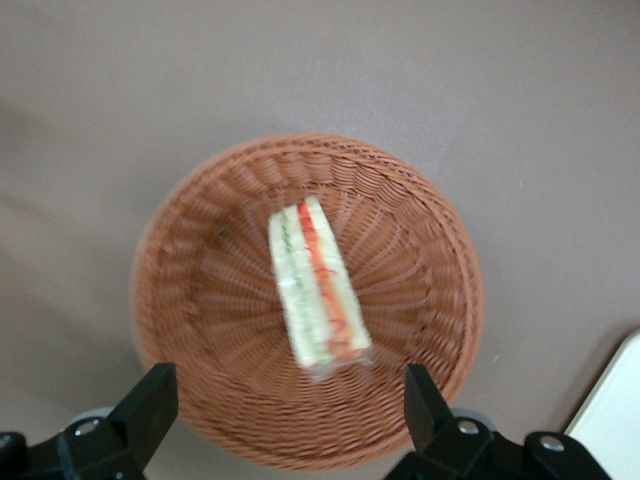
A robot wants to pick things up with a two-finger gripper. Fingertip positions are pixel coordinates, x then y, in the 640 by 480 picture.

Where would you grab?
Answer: [[274, 344], [381, 302]]

